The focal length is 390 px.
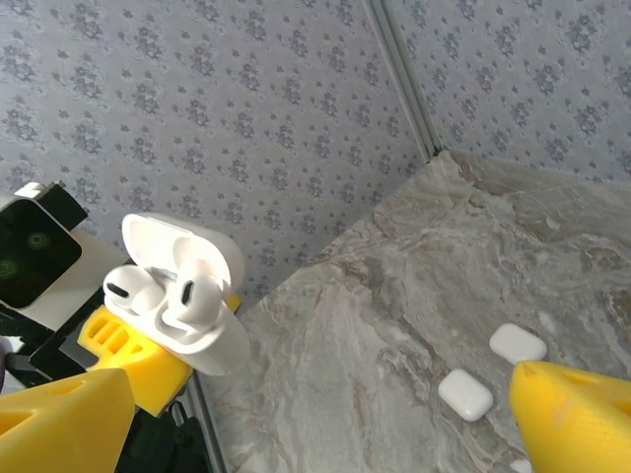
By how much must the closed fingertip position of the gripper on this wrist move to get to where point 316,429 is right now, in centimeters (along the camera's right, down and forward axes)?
(-0.2, 22.8, 43.0)

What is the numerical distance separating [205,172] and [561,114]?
61.0 centimetres

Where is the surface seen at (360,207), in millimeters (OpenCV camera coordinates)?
(101, -68, 913)

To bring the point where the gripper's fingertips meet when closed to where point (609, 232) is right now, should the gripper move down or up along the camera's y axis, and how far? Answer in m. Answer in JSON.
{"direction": "up", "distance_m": 0.041}

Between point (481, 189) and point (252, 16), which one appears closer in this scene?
point (252, 16)

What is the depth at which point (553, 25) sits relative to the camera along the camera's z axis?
20.52 inches

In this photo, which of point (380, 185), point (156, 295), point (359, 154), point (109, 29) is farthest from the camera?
point (380, 185)

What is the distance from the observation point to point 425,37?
731mm

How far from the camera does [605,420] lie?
0.065 m

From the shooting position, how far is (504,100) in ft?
2.211

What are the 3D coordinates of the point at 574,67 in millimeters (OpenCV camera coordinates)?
(362, -237, 537)

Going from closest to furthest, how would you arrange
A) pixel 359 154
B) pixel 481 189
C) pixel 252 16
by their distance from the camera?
pixel 252 16, pixel 481 189, pixel 359 154

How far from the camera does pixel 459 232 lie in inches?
26.28

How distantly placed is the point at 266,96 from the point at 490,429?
2.085 ft

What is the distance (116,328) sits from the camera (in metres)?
0.155

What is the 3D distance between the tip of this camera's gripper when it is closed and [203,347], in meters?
0.044

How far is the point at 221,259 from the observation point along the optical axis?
4.71 inches

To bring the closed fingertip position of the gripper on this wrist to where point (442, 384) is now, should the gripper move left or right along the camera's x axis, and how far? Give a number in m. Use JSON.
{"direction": "right", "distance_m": 0.152}

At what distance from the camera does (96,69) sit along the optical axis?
1.950ft

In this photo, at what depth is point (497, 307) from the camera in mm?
527

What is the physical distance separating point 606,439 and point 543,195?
667 mm

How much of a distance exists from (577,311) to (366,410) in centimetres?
29.4

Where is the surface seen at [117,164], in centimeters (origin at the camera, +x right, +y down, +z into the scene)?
(-34.0, -12.3, 65.1)

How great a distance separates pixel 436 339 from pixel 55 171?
64.4 centimetres

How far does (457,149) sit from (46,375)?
861 millimetres

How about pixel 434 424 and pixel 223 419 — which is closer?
pixel 434 424
